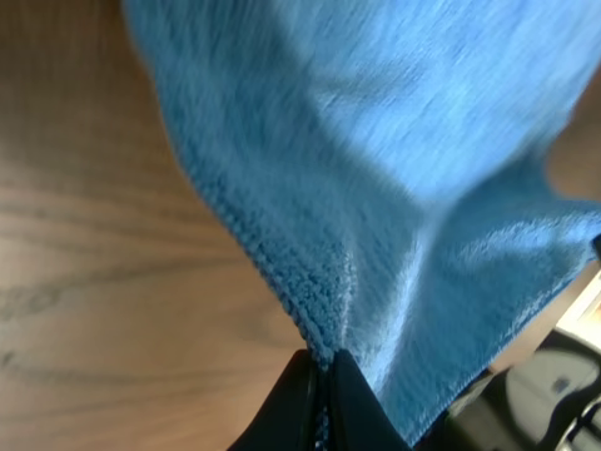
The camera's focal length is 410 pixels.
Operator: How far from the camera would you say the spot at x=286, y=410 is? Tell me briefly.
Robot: It's about 64 mm away.
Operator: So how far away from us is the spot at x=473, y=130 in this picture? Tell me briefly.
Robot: 230 mm or so.
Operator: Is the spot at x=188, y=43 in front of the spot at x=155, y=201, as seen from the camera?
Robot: yes
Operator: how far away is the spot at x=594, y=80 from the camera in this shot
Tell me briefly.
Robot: I'd estimate 295 mm.
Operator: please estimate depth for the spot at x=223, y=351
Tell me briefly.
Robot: 213 mm, roughly.
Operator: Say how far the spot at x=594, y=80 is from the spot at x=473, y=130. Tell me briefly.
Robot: Estimated: 149 mm.
